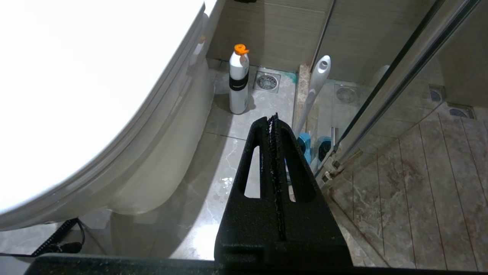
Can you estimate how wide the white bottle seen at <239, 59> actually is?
5.9 centimeters.
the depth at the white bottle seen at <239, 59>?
70.1 centimeters.
